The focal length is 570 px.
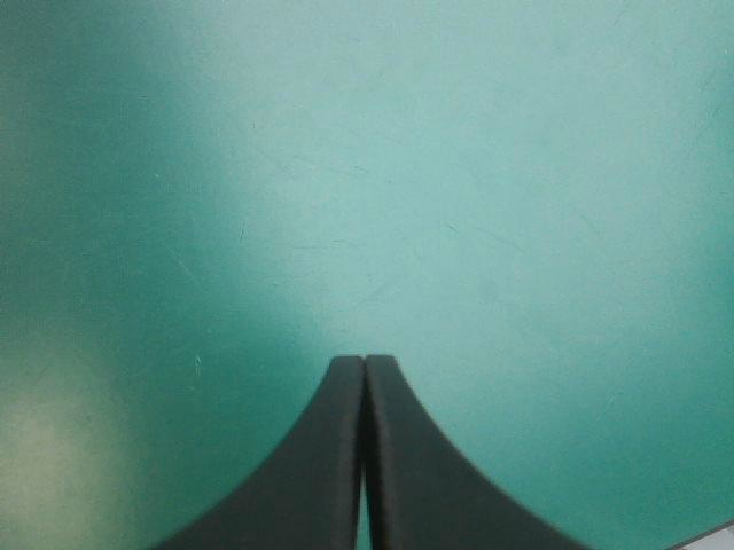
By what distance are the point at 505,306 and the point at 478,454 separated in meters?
0.077

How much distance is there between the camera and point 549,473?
0.294 metres

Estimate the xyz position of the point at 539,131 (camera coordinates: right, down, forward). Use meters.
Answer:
(0.100, -0.066, 0.323)

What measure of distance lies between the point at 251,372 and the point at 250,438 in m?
0.031

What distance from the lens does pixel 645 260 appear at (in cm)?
31.9

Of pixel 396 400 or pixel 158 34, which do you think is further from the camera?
pixel 158 34

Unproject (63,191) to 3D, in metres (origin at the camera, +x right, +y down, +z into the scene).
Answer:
(-0.149, -0.027, 0.285)

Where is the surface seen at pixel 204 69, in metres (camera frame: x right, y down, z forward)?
(-0.084, -0.095, 0.303)

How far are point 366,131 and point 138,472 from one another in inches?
8.09

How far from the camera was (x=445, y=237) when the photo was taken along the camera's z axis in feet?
1.006

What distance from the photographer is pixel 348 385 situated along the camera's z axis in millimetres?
100

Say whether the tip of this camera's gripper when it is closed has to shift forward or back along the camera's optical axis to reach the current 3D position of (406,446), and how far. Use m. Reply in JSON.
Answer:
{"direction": "back", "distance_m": 0.039}

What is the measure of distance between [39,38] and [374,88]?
0.175 m

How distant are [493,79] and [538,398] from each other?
177 millimetres

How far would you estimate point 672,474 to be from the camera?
0.303m

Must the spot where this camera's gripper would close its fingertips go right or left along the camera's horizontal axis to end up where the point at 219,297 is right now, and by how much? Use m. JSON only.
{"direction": "left", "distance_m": 0.074}

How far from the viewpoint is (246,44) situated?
308mm

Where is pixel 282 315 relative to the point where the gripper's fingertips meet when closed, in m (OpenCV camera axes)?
(-0.042, 0.004, 0.170)

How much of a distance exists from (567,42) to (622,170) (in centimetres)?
8.1

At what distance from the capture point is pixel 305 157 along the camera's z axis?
30.3 centimetres

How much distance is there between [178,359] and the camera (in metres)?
0.280

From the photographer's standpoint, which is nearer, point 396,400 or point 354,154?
point 396,400

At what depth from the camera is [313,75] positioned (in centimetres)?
31.1

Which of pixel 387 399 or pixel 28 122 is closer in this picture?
pixel 387 399

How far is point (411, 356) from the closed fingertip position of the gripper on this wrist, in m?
0.178
